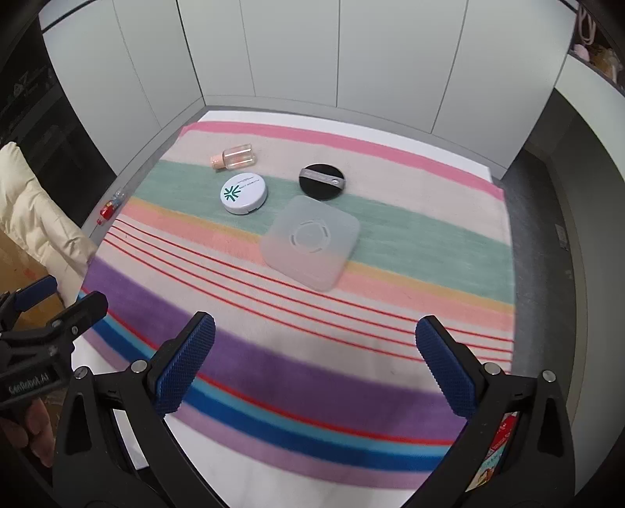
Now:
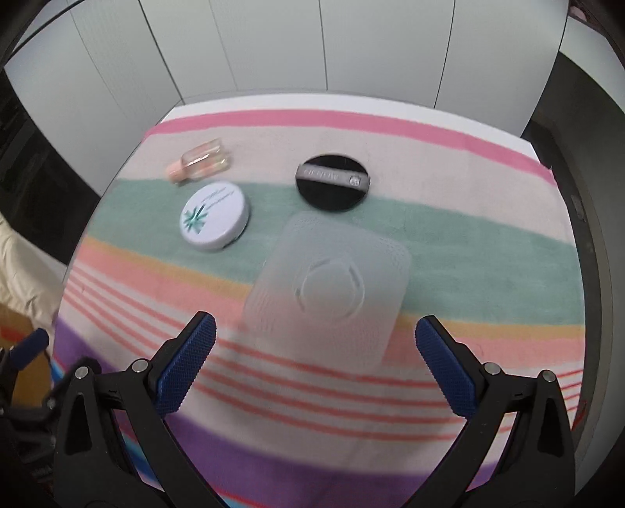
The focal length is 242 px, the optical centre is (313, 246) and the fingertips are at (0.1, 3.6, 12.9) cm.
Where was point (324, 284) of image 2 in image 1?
[307, 233]
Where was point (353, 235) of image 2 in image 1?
[327, 210]
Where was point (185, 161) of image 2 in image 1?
[224, 155]
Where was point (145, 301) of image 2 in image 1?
[184, 243]
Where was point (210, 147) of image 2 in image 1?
[244, 149]
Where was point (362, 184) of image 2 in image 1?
[340, 184]
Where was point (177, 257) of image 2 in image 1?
[214, 216]
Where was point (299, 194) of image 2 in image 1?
[300, 187]
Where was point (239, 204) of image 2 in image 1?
[262, 188]
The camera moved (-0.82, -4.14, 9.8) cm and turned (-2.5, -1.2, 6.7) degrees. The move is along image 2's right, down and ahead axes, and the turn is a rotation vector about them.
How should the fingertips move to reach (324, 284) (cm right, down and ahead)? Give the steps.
Same point in image 1: (307, 233)
Lens distortion: small
Corrected for the turn = (307, 233) rotated by (2.5, 1.2, -6.7) degrees = (310, 223)
Disparity in y = 223 - 284 = -61 px
Pixels from centre = 223 - 246 = -23 px
Depth = (focal length · move down - pixels from centre · move ahead) / disparity = (242 · (-4.14) - (-23) · 9.8) / (-61) = (-1001.88 - (-225.4)) / (-61) = -776.48 / (-61) = 12.7 cm
Right of the camera = (x - centre x) · depth / focal length = (324 - 313) · 12.7 / 242 = 0.6 cm
Down from the camera = (y - centre y) · depth / focal length = (284 - 246) · 12.7 / 242 = 2.0 cm
From the fingertips = (right, down, depth) - fingertips = (0.6, 2.0, 12.7) - (0.1, 3.6, 12.9) = (0.5, -1.6, -0.2) cm
Would the fingertips close on that exact spot? maybe
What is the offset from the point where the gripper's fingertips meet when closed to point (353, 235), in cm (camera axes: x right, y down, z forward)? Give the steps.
Same point in image 1: (327, 210)
Lens distortion: small
Corrected for the turn = (327, 210) rotated by (2.5, 1.2, -6.7) degrees = (327, 197)
Disparity in y = 197 - 235 = -38 px
Pixels from centre = 197 - 246 = -49 px
Depth = (focal length · move down - pixels from centre · move ahead) / disparity = (242 · (-4.14) - (-49) · 9.8) / (-38) = (-1001.88 - (-480.2)) / (-38) = -521.68 / (-38) = 13.7 cm
Right of the camera = (x - centre x) · depth / focal length = (353 - 313) · 13.7 / 242 = 2.3 cm
Down from the camera = (y - centre y) · depth / focal length = (235 - 246) · 13.7 / 242 = -0.6 cm
From the fingertips = (right, down, depth) - fingertips = (2.3, -0.6, 13.7) - (0.1, 3.6, 12.9) = (2.2, -4.2, 0.8) cm
Would the fingertips close on that exact spot? no
